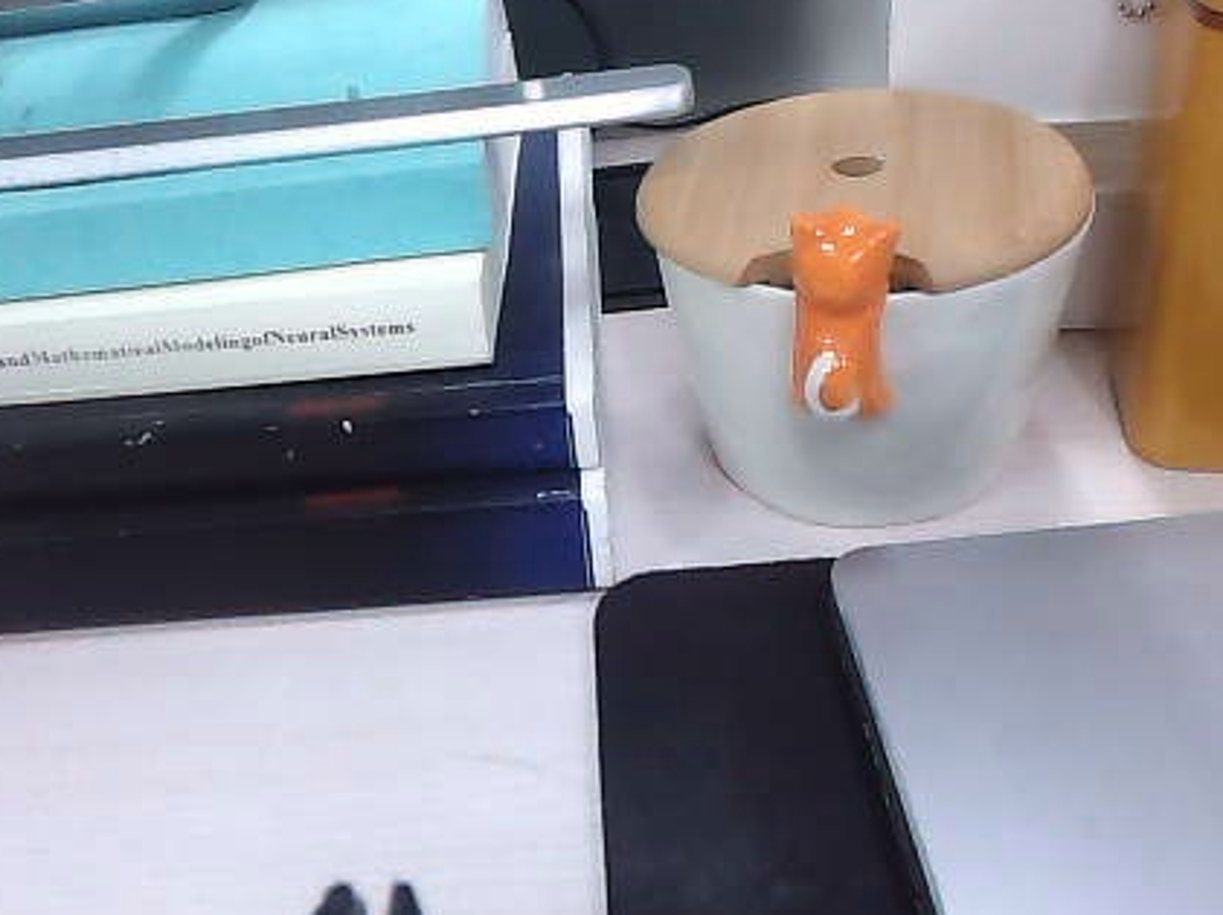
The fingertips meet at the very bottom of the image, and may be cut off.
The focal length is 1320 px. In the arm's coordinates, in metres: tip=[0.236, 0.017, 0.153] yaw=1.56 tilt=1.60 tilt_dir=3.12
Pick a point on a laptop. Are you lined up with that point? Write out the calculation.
Laptop: pixel (1163, 779)
Spot straight below the gripper: below the image
Gap right in the image ≈ 0.110 m
Gap up in the image ≈ 0.108 m
Image right, in the arm's axes = (cos(yaw), sin(yaw)) = (cos(1.56), sin(1.56)) = (0.011, 1.000)
Image up, in the arm's axes = (-sin(yaw), cos(yaw)) = (-1.000, 0.011)
Move = gap right × image right + gap up × image up = 0.110 × (0.011, 1.000) + 0.108 × (-1.000, 0.011) = (-0.107, 0.111) m
Goal = tip + move = (0.236, 0.017) + (-0.107, 0.111) = (0.129, 0.128) m
Distance to move = √((-0.107)² + 0.111²) = 0.154 m
Lined up (within 0.02 m)? 0.154 ≥ 0.02, so no
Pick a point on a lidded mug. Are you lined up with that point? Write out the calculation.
Lidded mug: pixel (867, 300)
Spot straight below the gripper: below the image
Gap right in the image ≈ 0.074 m
Gap up in the image ≈ 0.182 m
Image right, in the arm's axes = (cos(yaw), sin(yaw)) = (cos(1.56), sin(1.56)) = (0.011, 1.000)
Image up, in the arm's axes = (-sin(yaw), cos(yaw)) = (-1.000, 0.011)
Move = gap right × image right + gap up × image up = 0.074 × (0.011, 1.000) + 0.182 × (-1.000, 0.011) = (-0.181, 0.076) m
Goal = tip + move = (0.236, 0.017) + (-0.181, 0.076) = (0.055, 0.093) m
Distance to move = √((-0.181)² + 0.076²) = 0.196 m
Lined up (within 0.02 m)? 0.196 ≥ 0.02, so no
